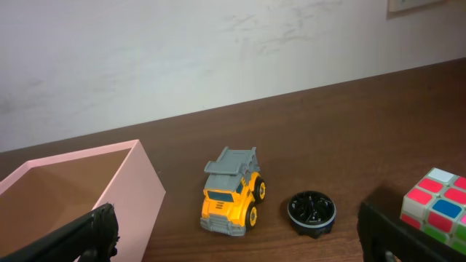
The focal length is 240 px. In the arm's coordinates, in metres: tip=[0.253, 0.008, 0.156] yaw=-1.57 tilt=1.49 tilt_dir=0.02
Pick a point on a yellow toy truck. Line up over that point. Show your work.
Yellow toy truck: pixel (235, 184)
Spot straight below the gripper: below the picture
Offset right in the picture ≈ -0.019 m
Offset up in the picture ≈ 0.136 m
Picture right, in the arm's axes = (cos(yaw), sin(yaw)) = (cos(-1.57), sin(-1.57)) = (0.001, -1.000)
Picture up, in the arm's axes = (-sin(yaw), cos(yaw)) = (1.000, 0.001)
Move = offset right × picture right + offset up × picture up = -0.019 × (0.001, -1.000) + 0.136 × (1.000, 0.001) = (0.136, 0.019) m
New position = tip + move = (0.253, 0.008) + (0.136, 0.019) = (0.389, 0.027) m
Length of the move = √(0.136² + 0.019²) = 0.137 m
Lined up already (within 0.02 m)? 0.137 ≥ 0.02, so no
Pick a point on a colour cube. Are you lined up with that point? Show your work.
Colour cube: pixel (434, 201)
Spot straight below the gripper: below the picture
Offset right in the picture ≈ 0.155 m
Offset up in the picture ≈ 0.081 m
Picture right, in the arm's axes = (cos(yaw), sin(yaw)) = (cos(-1.57), sin(-1.57)) = (0.001, -1.000)
Picture up, in the arm's axes = (-sin(yaw), cos(yaw)) = (1.000, 0.001)
Move = offset right × picture right + offset up × picture up = 0.155 × (0.001, -1.000) + 0.081 × (1.000, 0.001) = (0.081, -0.155) m
New position = tip + move = (0.253, 0.008) + (0.081, -0.155) = (0.334, -0.147) m
Length of the move = √(0.081² + (-0.155)²) = 0.175 m
Lined up (within 0.02 m)? 0.175 ≥ 0.02, so no
